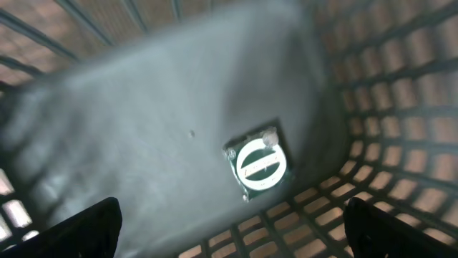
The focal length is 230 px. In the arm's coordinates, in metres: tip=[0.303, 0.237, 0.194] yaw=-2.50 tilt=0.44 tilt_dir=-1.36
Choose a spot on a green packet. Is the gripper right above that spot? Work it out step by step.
Green packet: pixel (253, 153)
Where the gripper would land: (200, 149)
Offset right in the picture ≈ 0.060 m
Offset up in the picture ≈ -0.003 m
Picture right, in the arm's axes = (cos(yaw), sin(yaw)) = (cos(-2.50), sin(-2.50)) = (-0.801, -0.598)
Picture up, in the arm's axes = (-sin(yaw), cos(yaw)) = (0.598, -0.801)
Move = offset right · picture right + offset up · picture up = 0.060 · (-0.801, -0.598) + (-0.003) · (0.598, -0.801) = (-0.050, -0.033) m
New position = tip + move = (0.303, 0.237) + (-0.050, -0.033) = (0.253, 0.204) m
Distance to move = √((-0.050)² + (-0.033)²) = 0.060 m
Lined up (within 0.02 m)? 0.060 ≥ 0.02, so no
